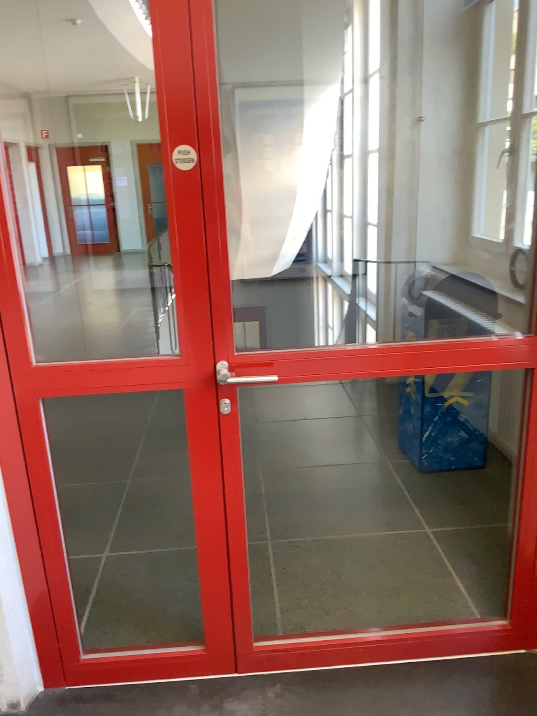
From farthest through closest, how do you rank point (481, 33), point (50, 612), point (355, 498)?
1. point (481, 33)
2. point (355, 498)
3. point (50, 612)

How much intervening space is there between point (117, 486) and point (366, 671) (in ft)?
5.70

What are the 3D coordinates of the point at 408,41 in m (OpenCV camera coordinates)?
(1.03, -2.25, 4.34)

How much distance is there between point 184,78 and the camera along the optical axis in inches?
56.5

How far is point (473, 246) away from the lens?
355 centimetres

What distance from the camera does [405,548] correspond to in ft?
8.46

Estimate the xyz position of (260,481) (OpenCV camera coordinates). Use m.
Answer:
(-0.04, 0.71, 3.22)

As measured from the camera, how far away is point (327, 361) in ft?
5.59

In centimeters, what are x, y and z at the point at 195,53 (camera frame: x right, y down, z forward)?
(-17, -71, 143)

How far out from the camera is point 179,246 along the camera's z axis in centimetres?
157

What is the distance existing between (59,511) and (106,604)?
0.68 meters

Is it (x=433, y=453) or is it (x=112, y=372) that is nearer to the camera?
(x=112, y=372)

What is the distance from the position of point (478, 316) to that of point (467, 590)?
4.20ft

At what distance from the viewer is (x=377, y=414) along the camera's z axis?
402cm

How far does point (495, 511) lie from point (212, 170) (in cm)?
215

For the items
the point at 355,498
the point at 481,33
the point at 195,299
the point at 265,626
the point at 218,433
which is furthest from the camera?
the point at 481,33

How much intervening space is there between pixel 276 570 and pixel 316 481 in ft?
2.60

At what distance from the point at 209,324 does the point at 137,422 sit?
2617mm

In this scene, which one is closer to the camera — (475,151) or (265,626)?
(265,626)

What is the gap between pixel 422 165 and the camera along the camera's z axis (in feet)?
14.9

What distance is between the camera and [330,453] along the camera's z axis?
11.5 ft

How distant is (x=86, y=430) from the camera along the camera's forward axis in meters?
3.91

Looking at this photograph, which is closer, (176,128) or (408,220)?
(176,128)
